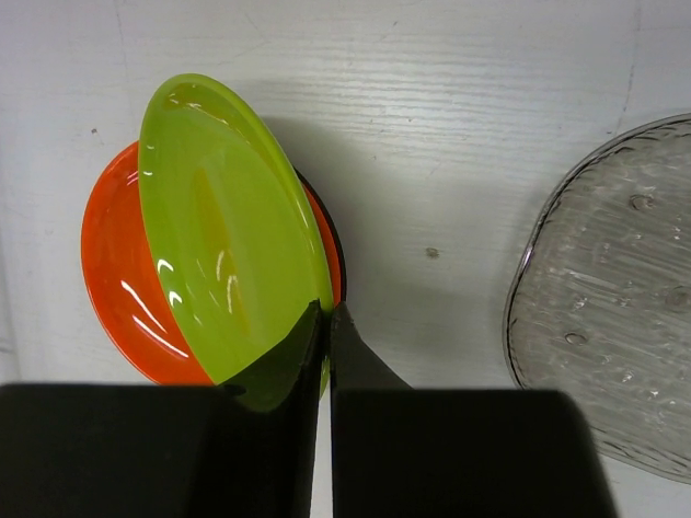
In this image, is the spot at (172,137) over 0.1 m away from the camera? Yes.
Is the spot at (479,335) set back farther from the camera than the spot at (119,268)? No.
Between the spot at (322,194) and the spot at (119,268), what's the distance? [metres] That's roughly 0.13 m.
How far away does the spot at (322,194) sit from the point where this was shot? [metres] Depth: 0.22 m.
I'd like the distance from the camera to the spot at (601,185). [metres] 0.18 m, roughly.
